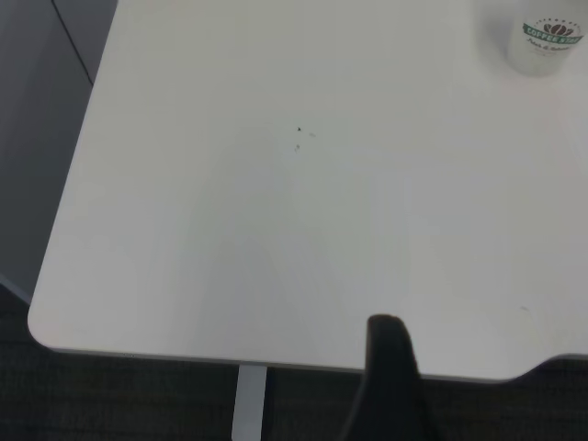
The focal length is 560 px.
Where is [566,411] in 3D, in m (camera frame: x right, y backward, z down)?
(0.554, -1.183, 0.384)

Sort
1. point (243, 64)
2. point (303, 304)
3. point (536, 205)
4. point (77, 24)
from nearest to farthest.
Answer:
point (303, 304), point (536, 205), point (243, 64), point (77, 24)

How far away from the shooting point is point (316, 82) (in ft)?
1.925

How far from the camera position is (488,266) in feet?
1.622

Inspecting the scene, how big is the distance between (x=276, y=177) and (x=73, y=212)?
0.188 metres

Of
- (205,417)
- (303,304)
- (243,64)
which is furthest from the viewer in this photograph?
(205,417)

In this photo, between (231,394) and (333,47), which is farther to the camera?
(231,394)

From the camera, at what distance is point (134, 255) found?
1.635 ft

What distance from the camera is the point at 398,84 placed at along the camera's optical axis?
0.586 metres

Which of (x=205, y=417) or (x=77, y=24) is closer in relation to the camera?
(x=77, y=24)

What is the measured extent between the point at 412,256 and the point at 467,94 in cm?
19.6

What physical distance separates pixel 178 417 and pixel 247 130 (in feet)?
2.773

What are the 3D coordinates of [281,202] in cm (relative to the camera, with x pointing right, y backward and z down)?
(-1.7, -52.3, -2.3)

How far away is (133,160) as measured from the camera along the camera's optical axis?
0.544 meters

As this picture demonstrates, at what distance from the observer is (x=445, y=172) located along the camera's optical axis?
0.538 meters

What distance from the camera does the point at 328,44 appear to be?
24.01 inches

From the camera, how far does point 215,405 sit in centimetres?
121.8

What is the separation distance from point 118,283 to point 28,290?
0.620 meters

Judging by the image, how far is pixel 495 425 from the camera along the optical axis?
46.11 inches

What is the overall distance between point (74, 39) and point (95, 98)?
0.596 metres

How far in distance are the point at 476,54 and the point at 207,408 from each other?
923 millimetres

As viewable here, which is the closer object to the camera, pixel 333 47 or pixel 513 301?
pixel 513 301

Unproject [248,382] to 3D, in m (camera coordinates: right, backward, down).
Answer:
(-0.109, -1.188, 0.328)
